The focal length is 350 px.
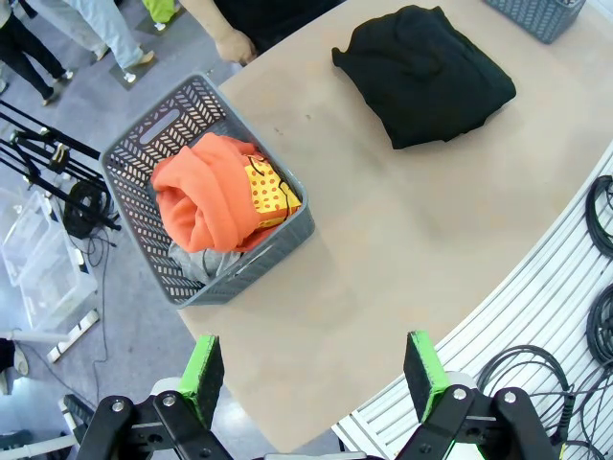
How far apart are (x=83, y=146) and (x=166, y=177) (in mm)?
1175

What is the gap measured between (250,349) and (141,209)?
0.280 m

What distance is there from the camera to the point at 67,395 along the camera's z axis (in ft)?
4.691

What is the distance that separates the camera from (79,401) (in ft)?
4.738

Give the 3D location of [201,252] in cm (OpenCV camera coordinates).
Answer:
(-13.6, 2.8, 43.7)

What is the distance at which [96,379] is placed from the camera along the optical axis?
1473mm

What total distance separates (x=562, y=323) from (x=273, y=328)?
1.839 ft

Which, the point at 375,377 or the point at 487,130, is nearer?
the point at 375,377

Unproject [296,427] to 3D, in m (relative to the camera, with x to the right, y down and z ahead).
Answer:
(-0.014, 0.293, 0.458)

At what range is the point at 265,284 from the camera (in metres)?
0.519

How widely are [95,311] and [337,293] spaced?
5.253 feet

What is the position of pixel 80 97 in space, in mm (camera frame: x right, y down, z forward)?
(-1657, -984, 2032)

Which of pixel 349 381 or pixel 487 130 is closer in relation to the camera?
pixel 349 381

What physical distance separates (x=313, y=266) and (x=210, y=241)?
0.618 feet

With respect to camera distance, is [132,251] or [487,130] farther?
[132,251]

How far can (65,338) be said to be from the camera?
1500 millimetres

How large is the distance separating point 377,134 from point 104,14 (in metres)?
1.812

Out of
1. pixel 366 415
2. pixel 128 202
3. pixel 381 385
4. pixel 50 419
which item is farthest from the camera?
pixel 50 419

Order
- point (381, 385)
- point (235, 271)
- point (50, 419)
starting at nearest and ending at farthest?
point (235, 271) < point (381, 385) < point (50, 419)

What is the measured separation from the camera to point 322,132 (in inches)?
22.13

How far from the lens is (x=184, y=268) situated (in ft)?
1.636

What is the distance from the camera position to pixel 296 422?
18.12 inches

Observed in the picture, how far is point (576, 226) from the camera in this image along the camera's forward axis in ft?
1.871
